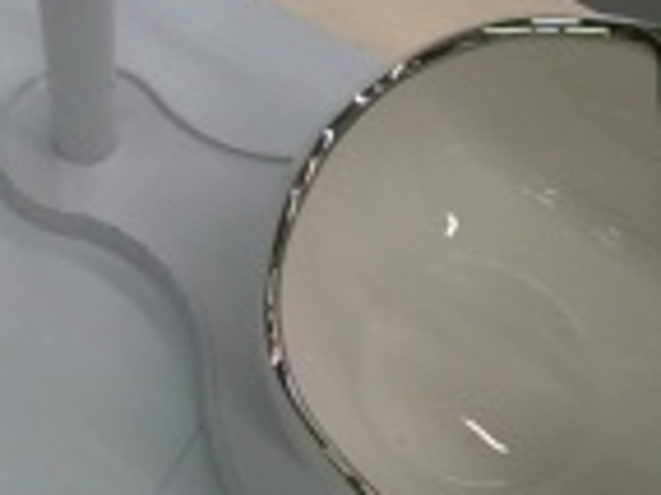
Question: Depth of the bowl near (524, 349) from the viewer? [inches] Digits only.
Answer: 12.0

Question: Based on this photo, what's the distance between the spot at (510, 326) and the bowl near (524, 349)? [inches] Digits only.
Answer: 0.3

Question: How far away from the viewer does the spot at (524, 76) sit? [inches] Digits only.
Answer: 10.1

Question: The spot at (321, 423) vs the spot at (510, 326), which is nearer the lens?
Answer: spot at (321, 423)

